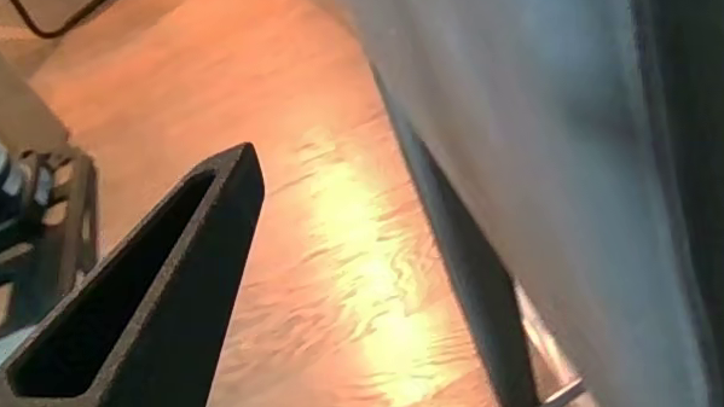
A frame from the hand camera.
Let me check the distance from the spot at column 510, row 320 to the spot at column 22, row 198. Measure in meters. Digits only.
0.398

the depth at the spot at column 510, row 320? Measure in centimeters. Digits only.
66.8

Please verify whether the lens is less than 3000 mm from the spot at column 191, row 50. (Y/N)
Y

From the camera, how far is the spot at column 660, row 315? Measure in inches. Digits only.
6.4

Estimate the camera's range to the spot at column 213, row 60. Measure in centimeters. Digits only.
178.2

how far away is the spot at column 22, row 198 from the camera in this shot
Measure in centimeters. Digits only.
63.7

